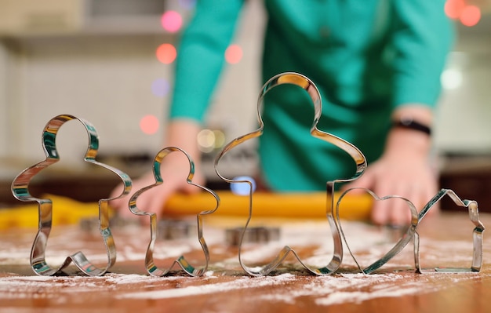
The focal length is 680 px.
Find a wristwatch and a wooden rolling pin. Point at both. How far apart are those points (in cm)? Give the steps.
Wristwatch: pixel (412, 125), depth ≈ 106.6 cm
Wooden rolling pin: pixel (270, 204), depth ≈ 101.8 cm
Difference in the image plane ≈ 25.2 cm
Depth difference = 106.6 − 101.8 = 4.8 cm
Straight-line distance = √(difference in the image plane² + depth difference²) = √(25.2² + 4.8²) = 25.7 cm
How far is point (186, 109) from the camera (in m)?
1.271
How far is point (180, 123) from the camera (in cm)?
126.1
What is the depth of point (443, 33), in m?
1.238
